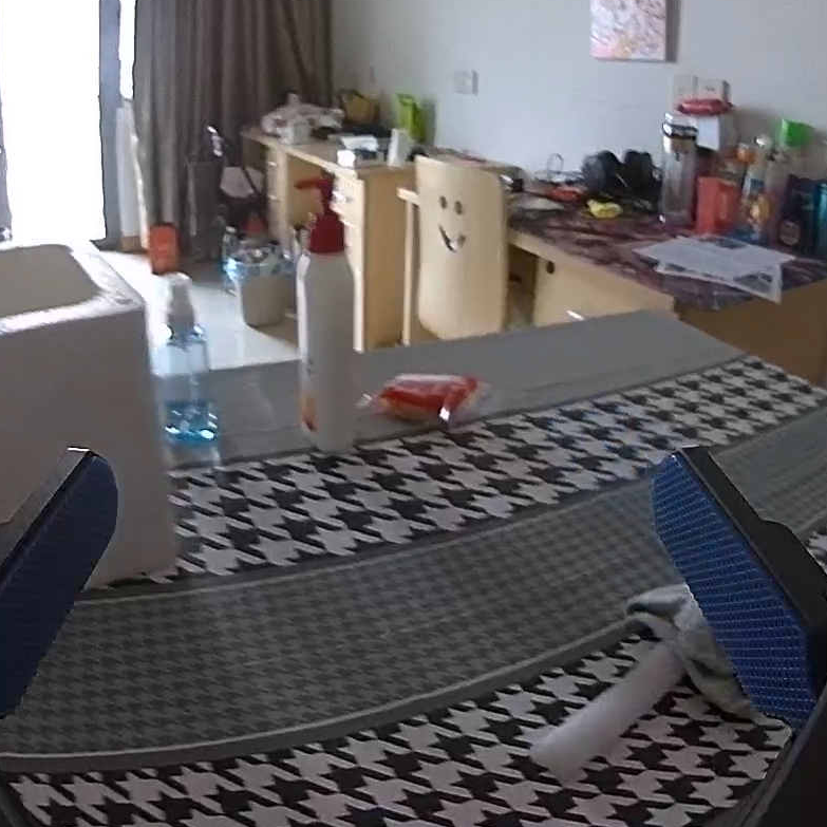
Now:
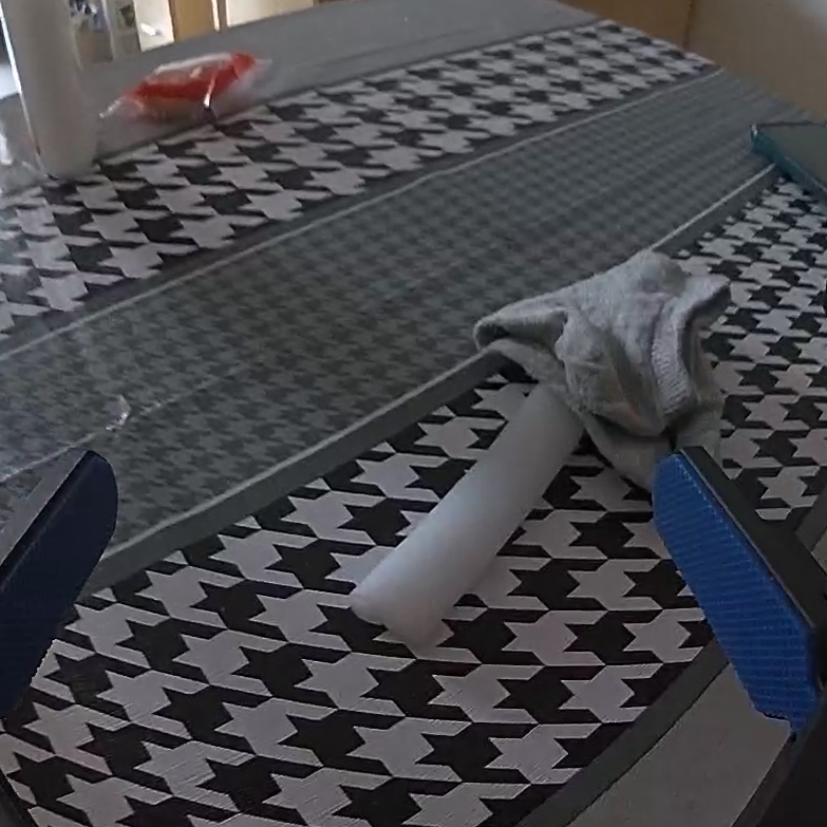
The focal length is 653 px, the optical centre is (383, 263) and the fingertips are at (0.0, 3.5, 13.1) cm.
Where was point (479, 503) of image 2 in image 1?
[613, 706]
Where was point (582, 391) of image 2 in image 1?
[688, 645]
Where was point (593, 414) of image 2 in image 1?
[692, 660]
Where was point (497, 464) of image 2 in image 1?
[627, 685]
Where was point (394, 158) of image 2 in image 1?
[579, 479]
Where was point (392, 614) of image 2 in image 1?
[552, 761]
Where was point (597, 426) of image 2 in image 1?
[694, 667]
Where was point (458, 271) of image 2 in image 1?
[618, 567]
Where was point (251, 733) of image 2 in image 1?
[456, 818]
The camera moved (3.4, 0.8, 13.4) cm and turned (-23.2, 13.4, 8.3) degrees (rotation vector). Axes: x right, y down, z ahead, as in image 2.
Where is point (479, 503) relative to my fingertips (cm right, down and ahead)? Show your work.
Same point in image 1: (613, 706)
Lens distortion: too large to triangulate
Estimated depth ≈ 17.1 cm
Right of the camera ≈ 2.7 cm
Down from the camera ≈ 6.7 cm
Offset = (right, down, depth) - fingertips = (2.7, 6.7, 17.1) - (0.0, 3.5, 13.1) = (2.7, 3.2, 4.0) cm
Between the fingers? no
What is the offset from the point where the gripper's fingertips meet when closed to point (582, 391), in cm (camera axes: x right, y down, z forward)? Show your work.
Same point in image 1: (688, 645)
Lens distortion: too large to triangulate
Estimated depth ≈ 18.8 cm
Right of the camera ≈ 6.0 cm
Down from the camera ≈ 3.8 cm
Offset = (right, down, depth) - fingertips = (6.0, 3.8, 18.8) - (0.0, 3.5, 13.1) = (6.0, 0.3, 5.7) cm
Between the fingers? no
